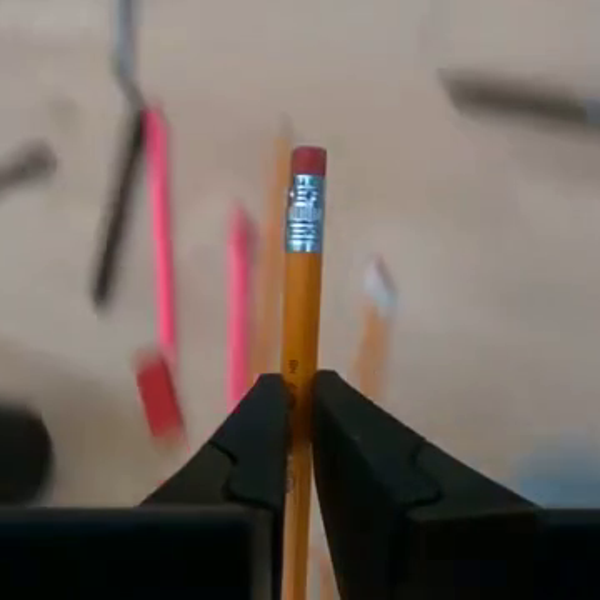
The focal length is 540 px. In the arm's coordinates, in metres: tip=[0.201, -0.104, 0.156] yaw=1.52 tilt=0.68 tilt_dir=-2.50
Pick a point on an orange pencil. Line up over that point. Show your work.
Orange pencil: pixel (302, 317)
Going straight down, the gripper lands at: (425, 387)
Gap right in the picture ~ 0.007 m (measured parallel to the ground, though from here the point appears left of the landing spot)
Gap up in the picture ~ 0.014 m
Picture right, in the arm's axes = (cos(yaw), sin(yaw)) = (cos(1.52), sin(1.52)) = (0.051, 0.999)
Picture up, in the arm's axes = (-sin(yaw), cos(yaw)) = (-0.999, 0.051)
Move = gap right * picture right + gap up * picture up = 0.007 * (0.051, 0.999) + 0.014 * (-0.999, 0.051) = (-0.014, 0.008) m
New position = tip + move = (0.201, -0.104) + (-0.014, 0.008) = (0.187, -0.096) m
Distance to move = sqrt((-0.014)**2 + 0.008**2) = 0.016 m
Lined up to begin with (within 0.02 m)? 0.016 < 0.02, so yes
